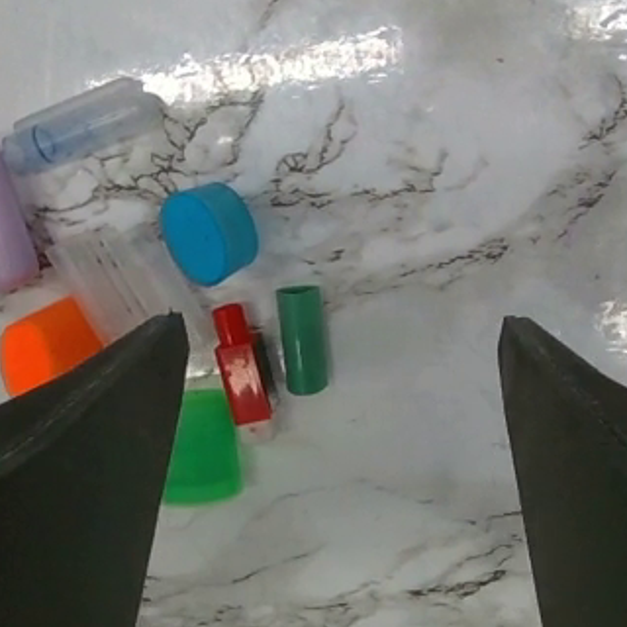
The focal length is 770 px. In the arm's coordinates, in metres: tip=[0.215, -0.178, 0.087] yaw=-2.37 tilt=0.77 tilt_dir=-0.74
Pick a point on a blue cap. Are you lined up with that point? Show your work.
Blue cap: pixel (206, 222)
Spot straight below the gripper: (369, 277)
Offset right in the picture ≈ -0.039 m
Offset up in the picture ≈ 0.019 m
Picture right, in the arm's axes = (cos(yaw), sin(yaw)) = (cos(-2.37), sin(-2.37)) = (-0.717, -0.697)
Picture up, in the arm's axes = (-sin(yaw), cos(yaw)) = (0.697, -0.717)
Move = offset right × picture right + offset up × picture up = -0.039 × (-0.717, -0.697) + 0.019 × (0.697, -0.717) = (0.041, 0.014) m
New position = tip + move = (0.215, -0.178) + (0.041, 0.014) = (0.256, -0.164) m
Distance to move = √(0.041² + 0.014²) = 0.043 m
Lined up (within 0.02 m)? 0.043 ≥ 0.02, so no
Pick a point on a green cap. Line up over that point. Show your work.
Green cap: pixel (302, 324)
Spot straight below the gripper: (369, 277)
Offset right in the picture ≈ -0.019 m
Offset up in the picture ≈ -0.012 m
Picture right, in the arm's axes = (cos(yaw), sin(yaw)) = (cos(-2.37), sin(-2.37)) = (-0.717, -0.697)
Picture up, in the arm's axes = (-sin(yaw), cos(yaw)) = (0.697, -0.717)
Move = offset right × picture right + offset up × picture up = -0.019 × (-0.717, -0.697) + (-0.012) × (0.697, -0.717) = (0.005, 0.022) m
New position = tip + move = (0.215, -0.178) + (0.005, 0.022) = (0.220, -0.156) m
Distance to move = √(0.005² + 0.022²) = 0.023 m
Already lined up (within 0.02 m)? 0.023 ≥ 0.02, so no
